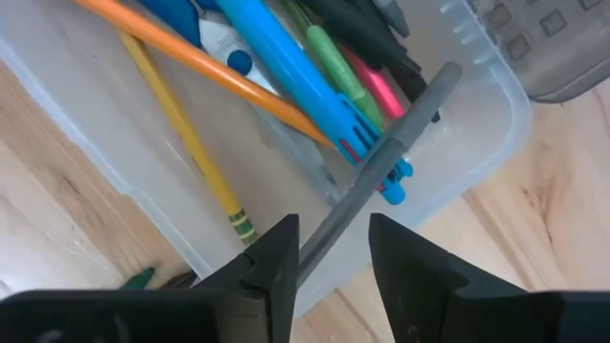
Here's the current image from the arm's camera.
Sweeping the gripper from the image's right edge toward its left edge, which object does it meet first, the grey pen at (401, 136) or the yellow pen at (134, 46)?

the grey pen

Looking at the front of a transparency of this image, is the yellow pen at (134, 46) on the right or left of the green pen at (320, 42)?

left

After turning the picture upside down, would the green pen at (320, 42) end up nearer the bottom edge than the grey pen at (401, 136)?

yes

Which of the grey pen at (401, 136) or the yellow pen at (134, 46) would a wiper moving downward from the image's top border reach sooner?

the yellow pen

